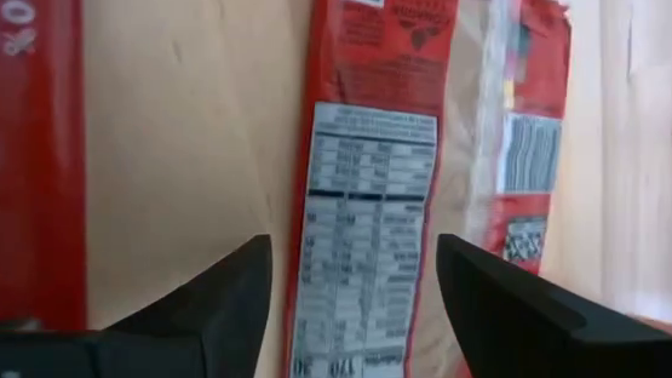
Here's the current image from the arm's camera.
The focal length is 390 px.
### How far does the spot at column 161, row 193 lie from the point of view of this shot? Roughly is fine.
10 cm.

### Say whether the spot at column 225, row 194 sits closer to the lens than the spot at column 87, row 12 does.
Nope.

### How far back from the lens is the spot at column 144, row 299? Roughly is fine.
10 cm.

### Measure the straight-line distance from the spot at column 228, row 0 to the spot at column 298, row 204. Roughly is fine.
6 cm.

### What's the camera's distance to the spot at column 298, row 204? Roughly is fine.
11 cm.

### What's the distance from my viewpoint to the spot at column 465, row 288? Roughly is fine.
9 cm.

